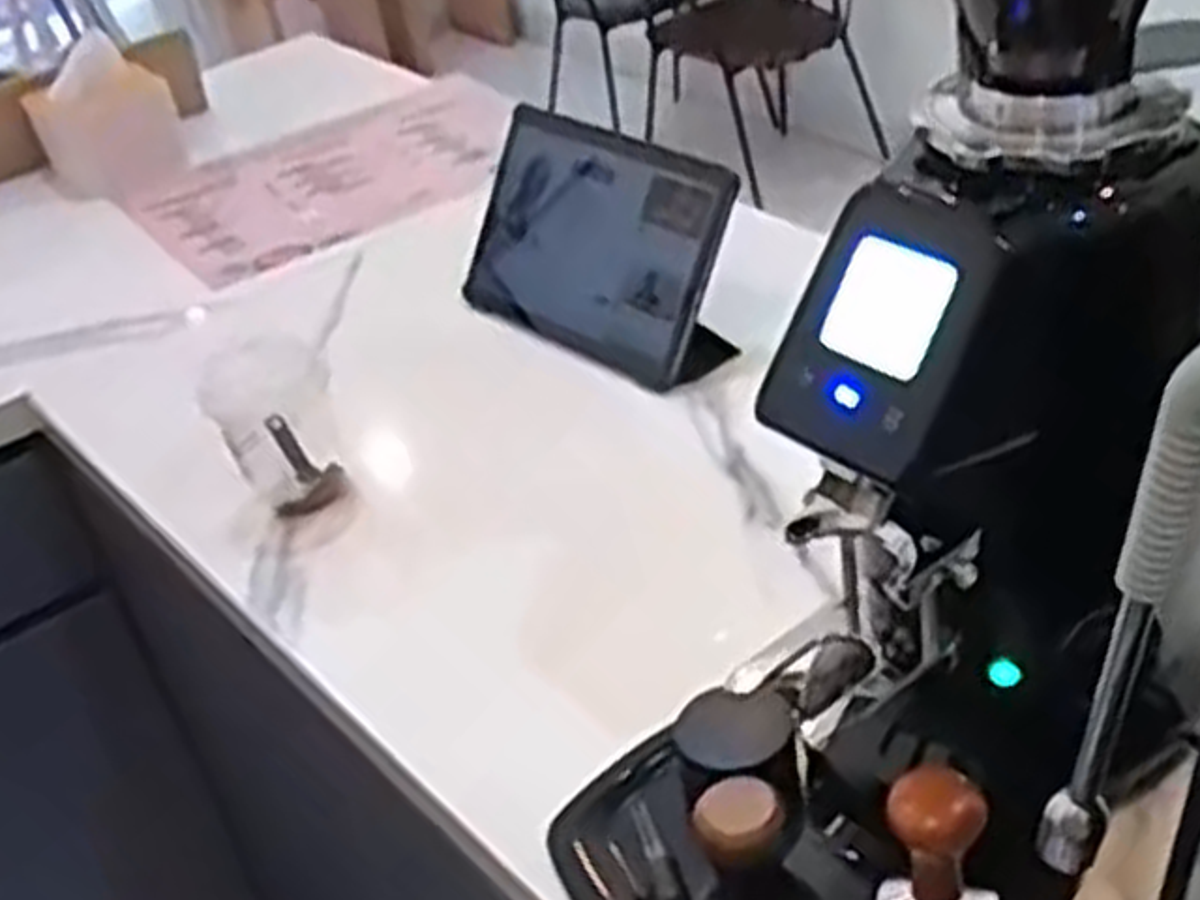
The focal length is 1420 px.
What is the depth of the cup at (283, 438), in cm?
96.8
